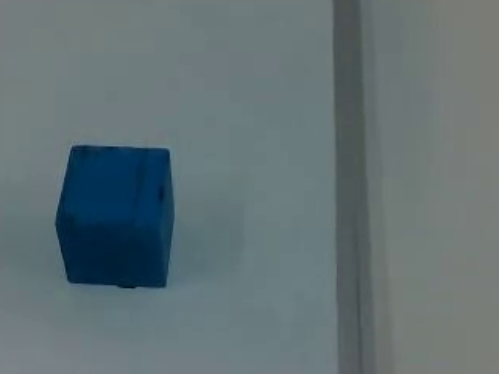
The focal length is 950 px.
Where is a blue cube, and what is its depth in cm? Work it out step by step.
Location: (114, 206)
Endpoints: (112, 283), (118, 146)
Apparent size = √((118 - 112)² + (283 - 146)²) = 137 px
Real size ≈ 6.7 cm
Distance = focal length · real size / apparent size = 950 · 6.7 / 137 = 46.5 cm
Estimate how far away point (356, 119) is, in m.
0.540
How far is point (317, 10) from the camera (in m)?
0.603
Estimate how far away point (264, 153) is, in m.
0.525
